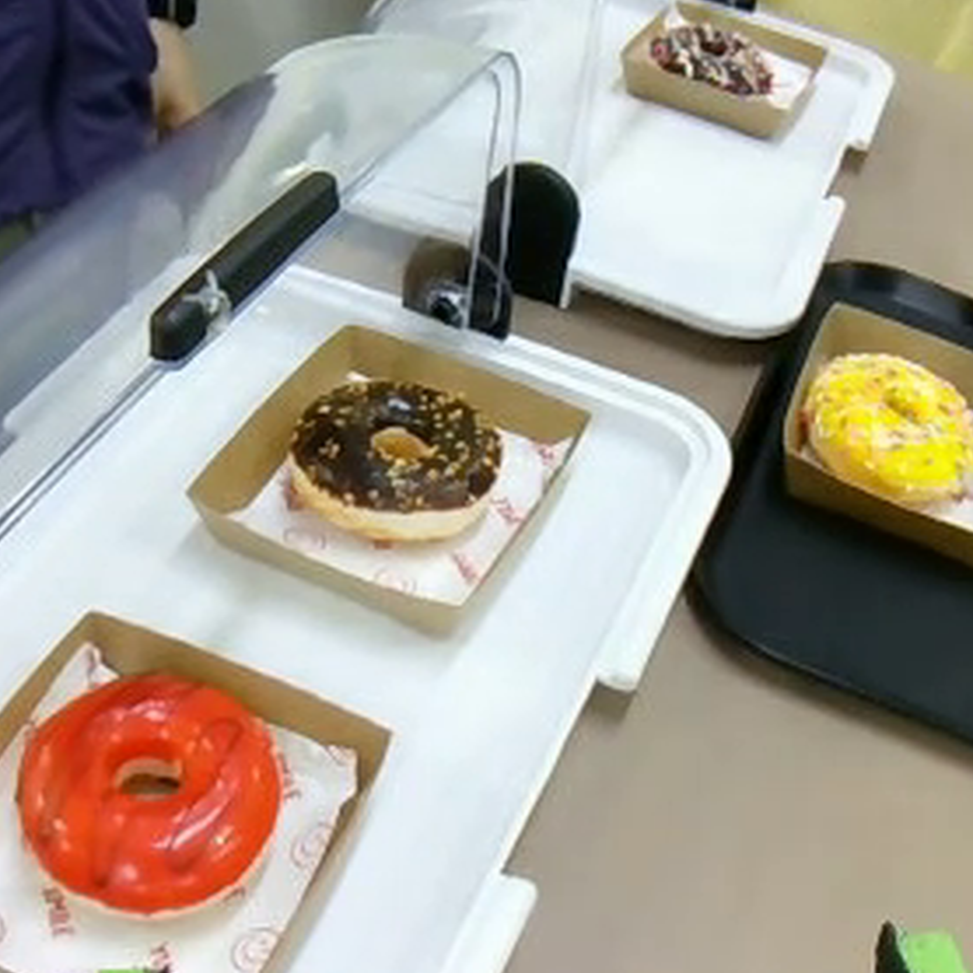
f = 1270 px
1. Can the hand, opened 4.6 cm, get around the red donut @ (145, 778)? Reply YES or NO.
NO
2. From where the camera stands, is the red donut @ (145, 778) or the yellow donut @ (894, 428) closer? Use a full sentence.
The red donut @ (145, 778) and the yellow donut @ (894, 428) differ in depth, and the closer of them is the red donut.
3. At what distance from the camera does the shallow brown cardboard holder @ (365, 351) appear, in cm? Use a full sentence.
From the viewpoint of this photo, the shallow brown cardboard holder @ (365, 351) is 60.4 cm away.
